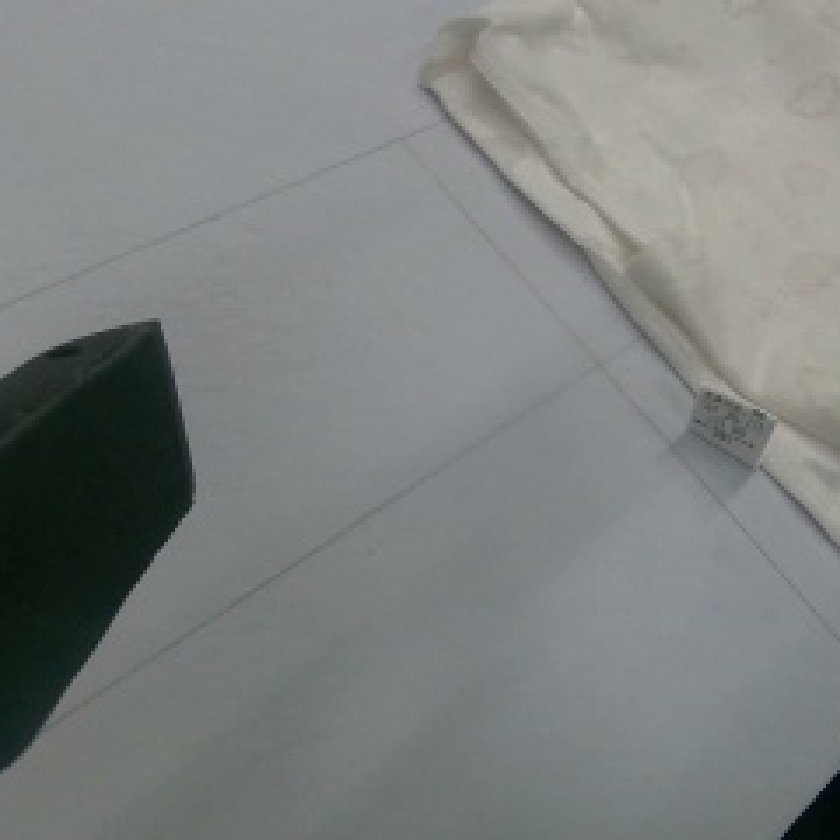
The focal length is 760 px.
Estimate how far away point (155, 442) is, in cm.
8.2
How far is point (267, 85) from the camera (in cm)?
22.7
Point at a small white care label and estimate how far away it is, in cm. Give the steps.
Location: (733, 425)
Opposite edges: (693, 406), (765, 442)
Apparent size = sqrt((765 - 693)**2 + (442 - 406)**2) = 80 px
True size ~ 1.9 cm
Depth = focal length * true size / apparent size = 760 * 1.9 / 80 = 18.1 cm
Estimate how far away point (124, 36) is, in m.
0.23
